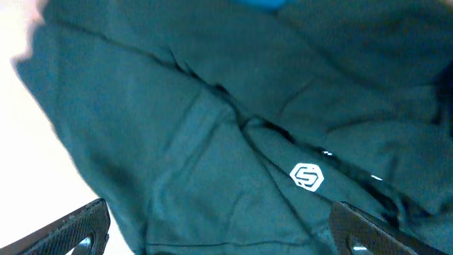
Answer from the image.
Compared to the black garment @ (200, 93), does the small white logo lie to the left or the right in this wrist-camera image?
Answer:
right
Tell me whether the black garment @ (200, 93) needs to go down or up in the image to reach the small white logo.
Answer:
down
Does the small white logo stay within the width that fits between gripper fingers opened to 4 centimeters?
Answer:
yes
